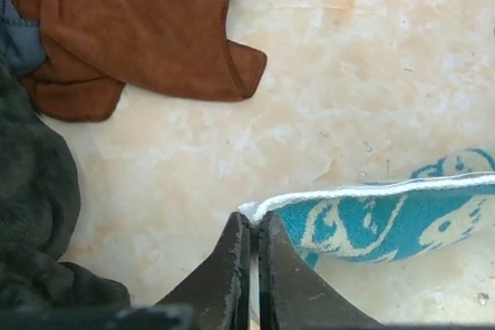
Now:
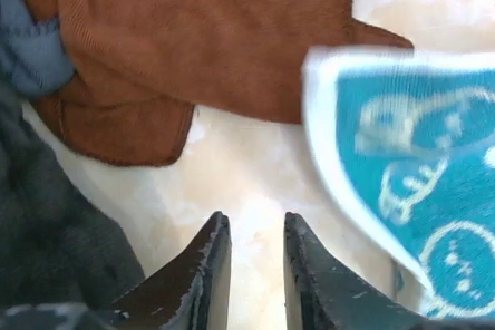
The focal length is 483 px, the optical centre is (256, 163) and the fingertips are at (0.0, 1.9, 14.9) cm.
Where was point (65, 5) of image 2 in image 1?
[44, 14]
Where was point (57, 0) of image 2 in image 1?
[40, 13]
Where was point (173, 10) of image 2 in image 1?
[110, 20]
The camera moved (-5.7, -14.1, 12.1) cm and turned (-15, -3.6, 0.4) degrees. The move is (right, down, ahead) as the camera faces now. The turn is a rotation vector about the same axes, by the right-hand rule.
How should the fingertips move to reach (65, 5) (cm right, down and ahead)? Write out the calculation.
Match in image 1: (44, 14)
Lens distortion: small
Corrected for the turn = (44, 14) rotated by (15, 3.6, -0.4) degrees = (54, -132)
Shift in y = -132 - 5 = -137 px
Pixels from centre = -132 - 163 = -295 px
Depth = (focal length · move down - pixels from centre · move ahead) / shift = (483 · (-14.1) - (-295) · 12.1) / (-137) = (-6810.3 - (-3569.5)) / (-137) = -3240.8 / (-137) = 23.7 cm
Right of the camera = (x - centre x) · depth / focal length = (65 - 256) · 23.7 / 483 = -9.4 cm
Down from the camera = (y - centre y) · depth / focal length = (5 - 163) · 23.7 / 483 = -7.8 cm
Offset = (right, down, depth) - fingertips = (-9.4, -7.8, 23.7) - (0.0, 1.9, 14.9) = (-9.4, -9.7, 8.8) cm
Would closing now pinch that exact spot? no
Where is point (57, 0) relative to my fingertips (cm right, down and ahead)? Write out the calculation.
Match in image 1: (40, 13)
Lens distortion: small
Corrected for the turn = (40, 13) rotated by (15, 3.6, -0.4) degrees = (50, -133)
Shift in y = -133 - 0 = -133 px
Pixels from centre = -133 - 163 = -296 px
Depth = (focal length · move down - pixels from centre · move ahead) / shift = (483 · (-14.1) - (-296) · 12.1) / (-133) = (-6810.3 - (-3581.6)) / (-133) = -3228.7 / (-133) = 24.3 cm
Right of the camera = (x - centre x) · depth / focal length = (57 - 256) · 24.3 / 483 = -10.0 cm
Down from the camera = (y - centre y) · depth / focal length = (0 - 163) · 24.3 / 483 = -8.2 cm
Offset = (right, down, depth) - fingertips = (-10.0, -8.2, 24.3) - (0.0, 1.9, 14.9) = (-10.0, -10.1, 9.4) cm
Would closing now pinch that exact spot? no
